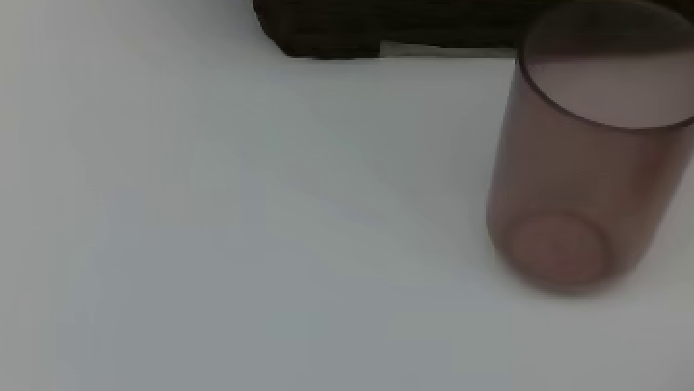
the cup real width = 2.5 inches
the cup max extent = 4.3 inches
